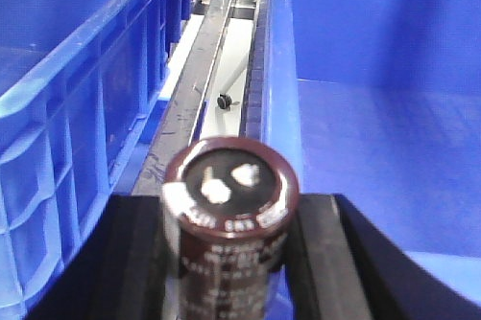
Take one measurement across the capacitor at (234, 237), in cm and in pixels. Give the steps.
Real size ≈ 2.5 cm
Endpoints: (163, 217), (282, 252)
Size in pixels = √((282 - 163)² + (252 - 217)²) = 124 px
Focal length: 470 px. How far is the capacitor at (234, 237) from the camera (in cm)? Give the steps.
Distance from the camera = focal length · real size / size in pixels = 470 · 2.5 / 124 = 9.5 cm
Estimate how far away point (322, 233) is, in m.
0.097
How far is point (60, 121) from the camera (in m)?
0.290
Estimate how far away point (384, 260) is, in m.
0.084
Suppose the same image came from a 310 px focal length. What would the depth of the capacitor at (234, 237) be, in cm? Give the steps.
Distance from the camera = focal length · real size / size in pixels = 310 · 2.5 / 124 = 6.2 cm
